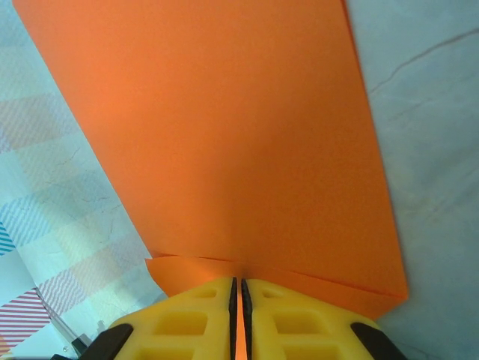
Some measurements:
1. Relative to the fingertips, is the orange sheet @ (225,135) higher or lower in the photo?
higher
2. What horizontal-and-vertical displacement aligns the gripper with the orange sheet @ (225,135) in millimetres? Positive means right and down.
(-4, -49)
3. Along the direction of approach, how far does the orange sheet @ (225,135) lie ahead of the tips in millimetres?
8
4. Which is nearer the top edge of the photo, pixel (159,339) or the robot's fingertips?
the robot's fingertips
